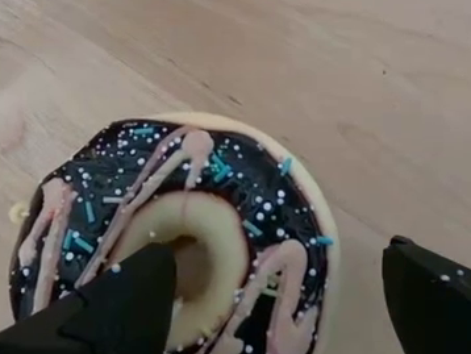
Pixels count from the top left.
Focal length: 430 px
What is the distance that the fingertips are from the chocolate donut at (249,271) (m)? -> approximately 0.015 m
